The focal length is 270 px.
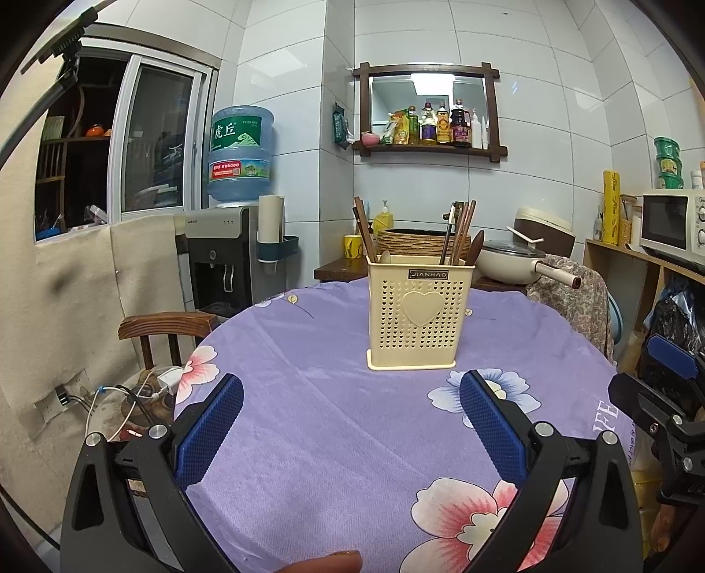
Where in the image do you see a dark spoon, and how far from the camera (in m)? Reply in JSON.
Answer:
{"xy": [475, 248], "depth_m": 0.324}

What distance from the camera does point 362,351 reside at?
0.434 m

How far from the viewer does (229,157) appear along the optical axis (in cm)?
82.1

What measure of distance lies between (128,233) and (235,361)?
2.466ft

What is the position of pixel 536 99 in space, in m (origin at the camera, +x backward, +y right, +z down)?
(-0.874, 0.969, -1.034)

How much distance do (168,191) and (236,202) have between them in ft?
1.133

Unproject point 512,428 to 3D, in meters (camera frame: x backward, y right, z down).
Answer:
(-0.067, 0.051, 0.042)

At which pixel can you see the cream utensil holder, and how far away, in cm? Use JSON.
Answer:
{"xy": [417, 311], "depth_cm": 34.9}

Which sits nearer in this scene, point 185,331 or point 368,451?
point 368,451

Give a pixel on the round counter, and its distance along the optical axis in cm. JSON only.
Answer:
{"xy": [309, 423], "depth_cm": 27.2}

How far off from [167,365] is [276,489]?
1.608ft

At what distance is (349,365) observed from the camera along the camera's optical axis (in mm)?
390

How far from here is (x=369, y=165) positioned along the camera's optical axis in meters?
1.298

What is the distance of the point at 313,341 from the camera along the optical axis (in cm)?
46.1

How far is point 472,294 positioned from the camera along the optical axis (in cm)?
67.2

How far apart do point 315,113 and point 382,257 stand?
2.883 ft

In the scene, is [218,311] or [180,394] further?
[218,311]

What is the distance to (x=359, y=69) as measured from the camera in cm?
109.9

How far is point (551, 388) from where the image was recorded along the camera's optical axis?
288 mm

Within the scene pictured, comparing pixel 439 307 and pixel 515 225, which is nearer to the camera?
pixel 439 307
